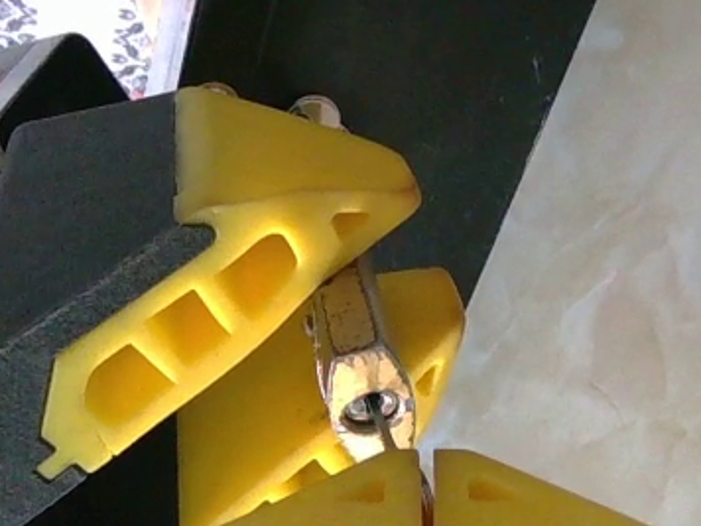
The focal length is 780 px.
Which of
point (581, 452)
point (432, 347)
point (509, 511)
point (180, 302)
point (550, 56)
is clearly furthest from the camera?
point (550, 56)

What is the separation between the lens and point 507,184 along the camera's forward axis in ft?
0.645

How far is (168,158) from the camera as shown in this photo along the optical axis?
0.111 m

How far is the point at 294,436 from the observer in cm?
13.0

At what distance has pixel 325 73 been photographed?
0.177m

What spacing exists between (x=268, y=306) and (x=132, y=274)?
0.021 m

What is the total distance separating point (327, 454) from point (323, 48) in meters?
0.091

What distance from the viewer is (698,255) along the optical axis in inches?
5.14

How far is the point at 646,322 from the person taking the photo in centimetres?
14.2

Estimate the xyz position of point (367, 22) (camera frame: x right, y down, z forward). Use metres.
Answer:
(0.004, -0.054, 0.172)

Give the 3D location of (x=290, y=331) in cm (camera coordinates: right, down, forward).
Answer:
(-1.0, 1.2, 14.2)

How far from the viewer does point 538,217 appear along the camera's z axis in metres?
0.182

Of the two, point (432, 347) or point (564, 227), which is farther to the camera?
point (564, 227)

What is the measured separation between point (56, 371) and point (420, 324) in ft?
0.205

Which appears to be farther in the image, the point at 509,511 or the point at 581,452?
the point at 581,452

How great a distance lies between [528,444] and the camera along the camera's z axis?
17.5 centimetres

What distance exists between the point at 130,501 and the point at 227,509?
1.9 centimetres

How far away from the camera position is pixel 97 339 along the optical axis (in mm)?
100

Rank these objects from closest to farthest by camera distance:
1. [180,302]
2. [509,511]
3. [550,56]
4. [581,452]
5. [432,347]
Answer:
[509,511]
[180,302]
[432,347]
[581,452]
[550,56]

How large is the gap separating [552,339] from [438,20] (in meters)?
0.077

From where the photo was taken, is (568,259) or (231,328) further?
(568,259)

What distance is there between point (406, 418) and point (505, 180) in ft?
0.321

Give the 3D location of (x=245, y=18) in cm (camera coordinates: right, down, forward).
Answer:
(-2.3, -5.3, 16.7)
